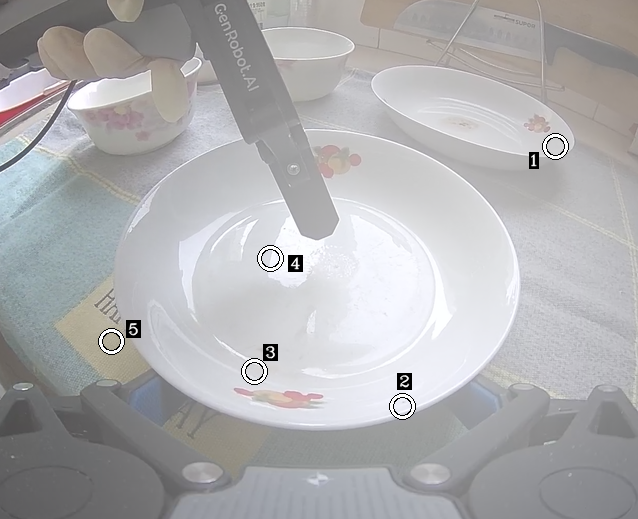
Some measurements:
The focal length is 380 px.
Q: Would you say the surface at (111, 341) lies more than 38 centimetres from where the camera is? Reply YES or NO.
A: NO
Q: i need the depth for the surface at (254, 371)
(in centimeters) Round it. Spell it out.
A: thirteen centimetres
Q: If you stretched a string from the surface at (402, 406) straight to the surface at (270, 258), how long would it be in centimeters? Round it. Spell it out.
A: nine centimetres
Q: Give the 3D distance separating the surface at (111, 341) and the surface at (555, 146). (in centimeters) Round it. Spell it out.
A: thirty-four centimetres
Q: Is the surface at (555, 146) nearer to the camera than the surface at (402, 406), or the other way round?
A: the surface at (402, 406)
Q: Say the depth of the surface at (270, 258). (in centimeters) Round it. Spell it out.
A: seventeen centimetres
